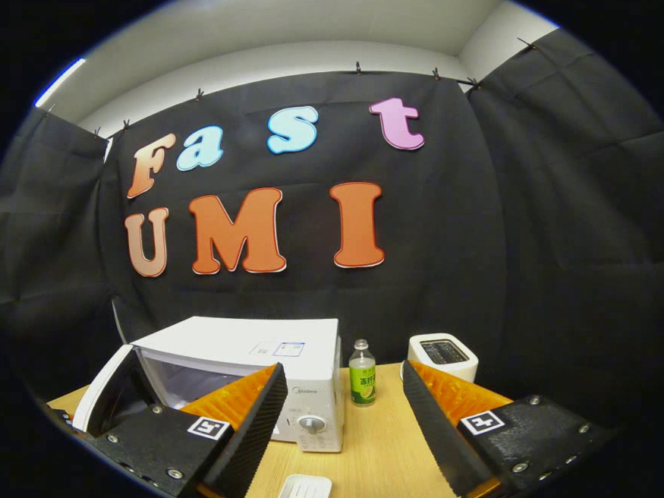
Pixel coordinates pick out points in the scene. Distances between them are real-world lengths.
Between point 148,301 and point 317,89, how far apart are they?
1172 mm

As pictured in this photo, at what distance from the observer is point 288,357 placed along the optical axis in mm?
325

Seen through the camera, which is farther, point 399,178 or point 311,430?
point 399,178

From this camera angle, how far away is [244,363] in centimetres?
29.6

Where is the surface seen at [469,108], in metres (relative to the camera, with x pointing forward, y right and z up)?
(0.754, 0.579, 0.693)

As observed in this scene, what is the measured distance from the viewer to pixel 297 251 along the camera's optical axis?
0.726 metres

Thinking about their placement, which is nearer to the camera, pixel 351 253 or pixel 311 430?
pixel 311 430

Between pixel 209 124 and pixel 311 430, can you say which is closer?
pixel 311 430

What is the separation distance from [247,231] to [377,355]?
613mm

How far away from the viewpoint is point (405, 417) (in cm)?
37.0

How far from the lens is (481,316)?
689 millimetres

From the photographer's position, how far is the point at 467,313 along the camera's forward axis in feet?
2.273

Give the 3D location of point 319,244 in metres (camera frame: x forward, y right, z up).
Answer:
(0.725, -0.036, 0.017)

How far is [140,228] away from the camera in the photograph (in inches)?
29.76

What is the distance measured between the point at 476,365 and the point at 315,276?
1.687 feet

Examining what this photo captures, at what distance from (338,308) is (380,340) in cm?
18.0

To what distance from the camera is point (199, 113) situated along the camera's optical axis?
783 millimetres

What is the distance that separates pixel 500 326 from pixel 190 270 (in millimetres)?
1130

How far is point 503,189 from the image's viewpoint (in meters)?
0.707

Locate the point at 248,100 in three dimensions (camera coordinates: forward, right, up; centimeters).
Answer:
(77.6, -34.5, 69.0)

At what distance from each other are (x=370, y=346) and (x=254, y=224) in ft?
1.870
